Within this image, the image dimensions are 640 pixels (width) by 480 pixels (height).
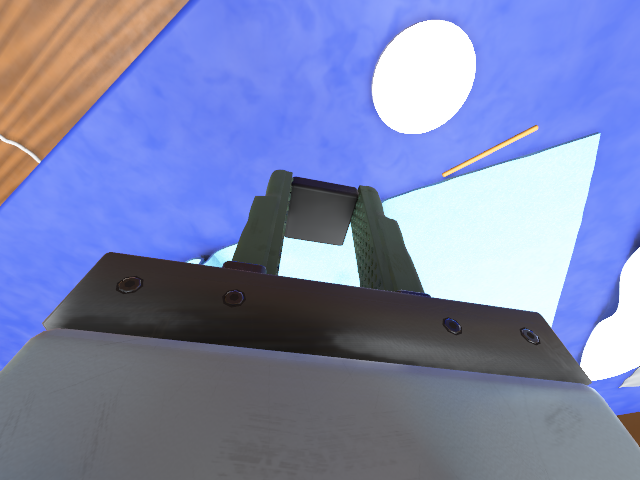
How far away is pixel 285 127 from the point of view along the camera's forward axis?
31.5cm

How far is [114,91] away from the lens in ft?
0.96

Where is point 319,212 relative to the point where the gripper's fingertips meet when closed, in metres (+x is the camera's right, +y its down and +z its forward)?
(-0.002, 0.010, -0.005)

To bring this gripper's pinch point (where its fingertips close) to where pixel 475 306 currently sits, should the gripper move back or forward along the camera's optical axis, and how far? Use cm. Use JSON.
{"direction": "back", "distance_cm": 7.8}

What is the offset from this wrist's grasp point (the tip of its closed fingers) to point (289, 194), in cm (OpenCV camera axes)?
(-1.5, 0.4, -2.5)

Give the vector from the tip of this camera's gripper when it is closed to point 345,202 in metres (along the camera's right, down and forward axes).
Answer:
(0.012, 0.005, -0.008)

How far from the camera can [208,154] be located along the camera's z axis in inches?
13.19

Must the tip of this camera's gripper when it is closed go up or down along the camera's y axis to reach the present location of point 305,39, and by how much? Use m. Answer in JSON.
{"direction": "up", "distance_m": 0.165}

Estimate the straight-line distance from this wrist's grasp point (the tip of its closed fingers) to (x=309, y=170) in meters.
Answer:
0.21

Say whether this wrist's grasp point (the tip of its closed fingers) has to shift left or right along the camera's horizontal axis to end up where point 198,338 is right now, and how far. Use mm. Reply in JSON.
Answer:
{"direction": "left", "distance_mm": 24}

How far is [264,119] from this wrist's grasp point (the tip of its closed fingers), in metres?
0.20

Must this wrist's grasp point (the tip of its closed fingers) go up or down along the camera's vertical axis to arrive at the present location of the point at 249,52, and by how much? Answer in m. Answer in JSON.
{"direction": "up", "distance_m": 0.157}

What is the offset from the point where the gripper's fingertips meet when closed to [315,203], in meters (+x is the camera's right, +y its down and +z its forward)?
(-0.004, 0.006, -0.008)

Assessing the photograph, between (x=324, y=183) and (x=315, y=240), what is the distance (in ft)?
0.11

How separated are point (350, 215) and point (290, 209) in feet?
0.10

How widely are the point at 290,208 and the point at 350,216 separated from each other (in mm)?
32

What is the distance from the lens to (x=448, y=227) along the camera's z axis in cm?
39.7

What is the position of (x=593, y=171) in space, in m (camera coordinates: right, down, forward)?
(0.339, -0.085, 0.346)

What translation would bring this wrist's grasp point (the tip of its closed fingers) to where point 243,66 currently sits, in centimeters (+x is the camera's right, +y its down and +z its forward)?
(-7.7, -14.8, 12.7)

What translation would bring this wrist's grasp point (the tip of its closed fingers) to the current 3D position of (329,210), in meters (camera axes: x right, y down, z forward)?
(0.003, 0.009, -0.005)
